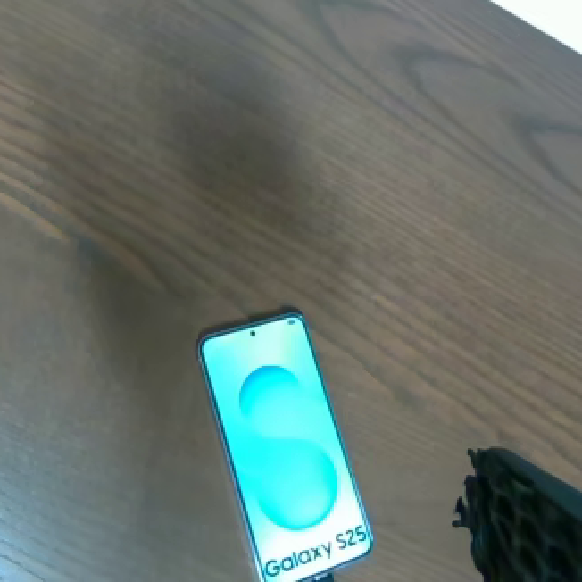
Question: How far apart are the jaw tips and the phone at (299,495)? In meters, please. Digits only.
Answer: 0.258

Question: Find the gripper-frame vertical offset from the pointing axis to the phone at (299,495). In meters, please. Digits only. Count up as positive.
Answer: -0.186

